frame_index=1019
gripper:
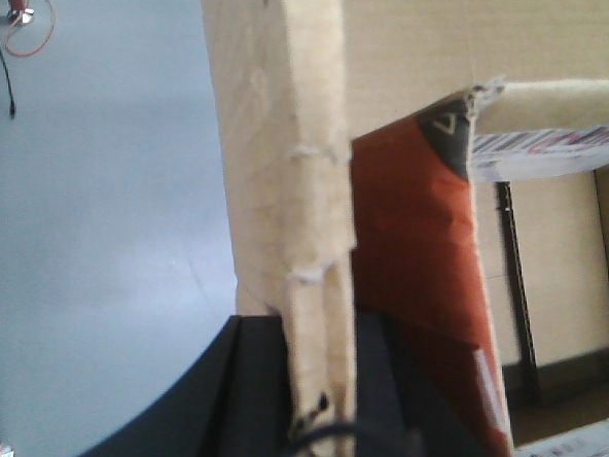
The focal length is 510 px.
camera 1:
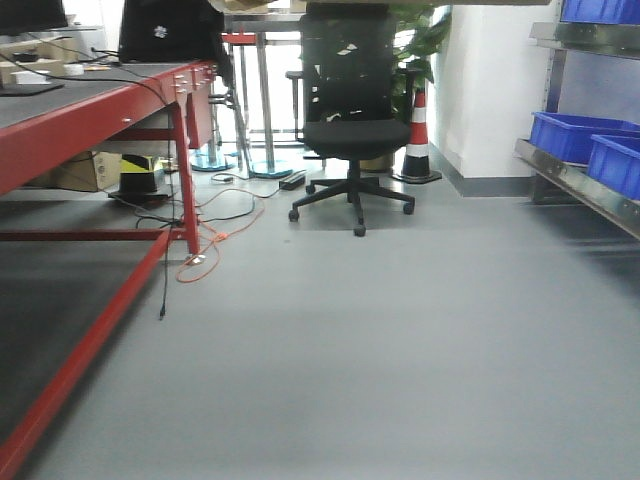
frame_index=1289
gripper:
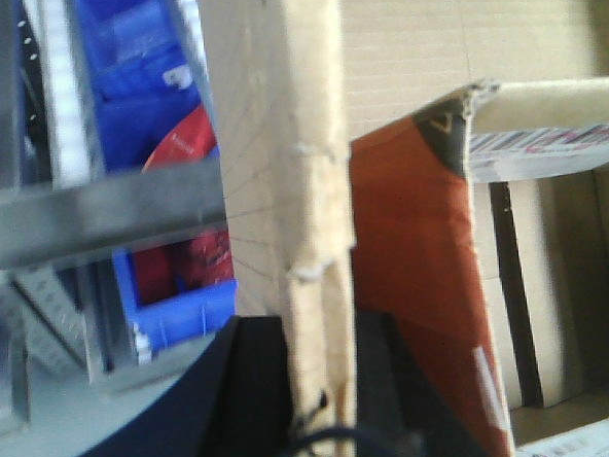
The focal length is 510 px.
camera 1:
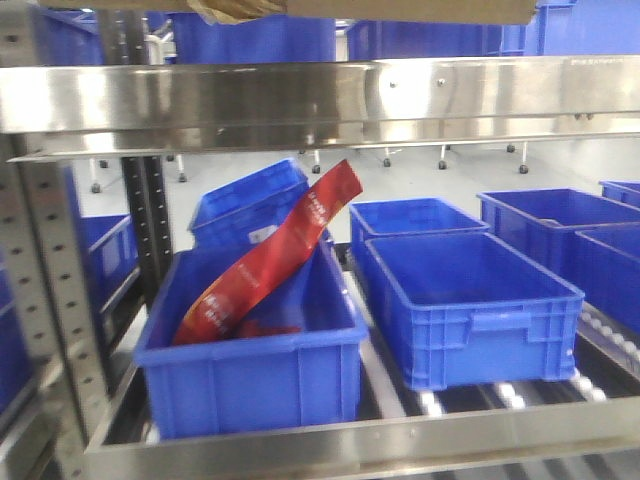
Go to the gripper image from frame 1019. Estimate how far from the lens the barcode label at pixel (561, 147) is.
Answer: 21.2cm
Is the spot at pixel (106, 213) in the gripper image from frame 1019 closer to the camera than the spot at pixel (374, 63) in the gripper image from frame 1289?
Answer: No
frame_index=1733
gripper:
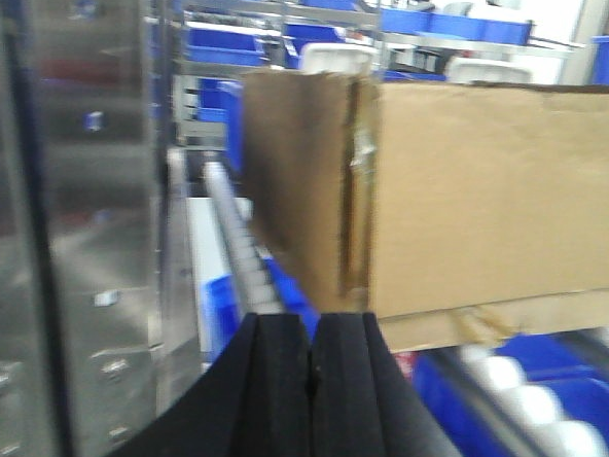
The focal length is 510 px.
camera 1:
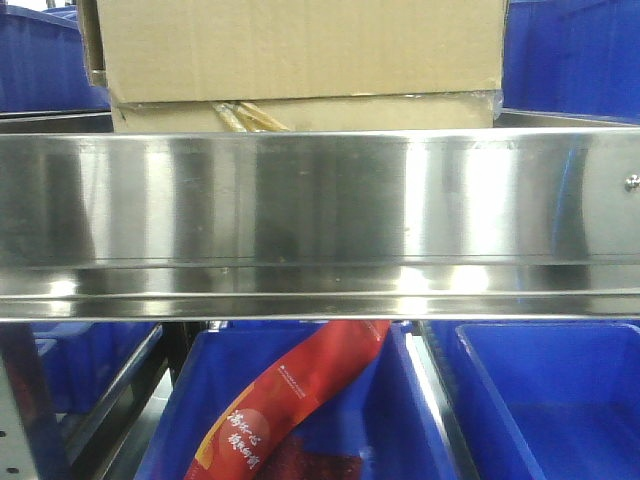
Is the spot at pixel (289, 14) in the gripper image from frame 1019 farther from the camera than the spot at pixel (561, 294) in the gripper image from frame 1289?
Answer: No
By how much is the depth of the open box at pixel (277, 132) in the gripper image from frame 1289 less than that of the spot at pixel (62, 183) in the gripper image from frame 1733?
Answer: 15.6cm
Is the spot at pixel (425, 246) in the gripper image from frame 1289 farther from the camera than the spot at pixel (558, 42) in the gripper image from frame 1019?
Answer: No
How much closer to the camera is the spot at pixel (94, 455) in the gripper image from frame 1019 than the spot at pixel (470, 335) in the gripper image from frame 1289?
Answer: 4.1cm
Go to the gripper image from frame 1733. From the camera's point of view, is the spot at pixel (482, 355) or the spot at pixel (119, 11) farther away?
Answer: The spot at pixel (482, 355)
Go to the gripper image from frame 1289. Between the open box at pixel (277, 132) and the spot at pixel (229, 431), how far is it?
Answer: 4.5cm
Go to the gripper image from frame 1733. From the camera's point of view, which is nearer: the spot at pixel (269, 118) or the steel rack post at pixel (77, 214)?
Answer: The steel rack post at pixel (77, 214)
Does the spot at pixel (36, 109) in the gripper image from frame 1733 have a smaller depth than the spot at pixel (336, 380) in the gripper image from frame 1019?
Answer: No
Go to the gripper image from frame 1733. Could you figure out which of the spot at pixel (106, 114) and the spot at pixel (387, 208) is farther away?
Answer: The spot at pixel (387, 208)
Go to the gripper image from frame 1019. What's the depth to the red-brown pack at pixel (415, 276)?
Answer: 13.6cm
